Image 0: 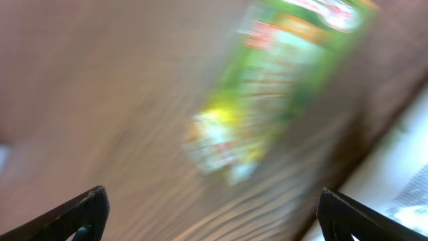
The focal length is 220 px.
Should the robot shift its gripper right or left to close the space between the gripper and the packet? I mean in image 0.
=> right
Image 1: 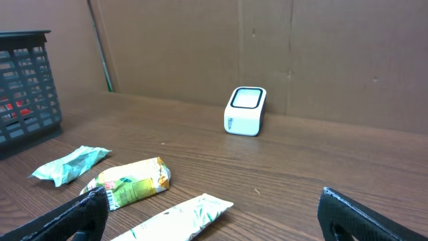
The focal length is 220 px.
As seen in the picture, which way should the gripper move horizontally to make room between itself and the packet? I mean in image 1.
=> right
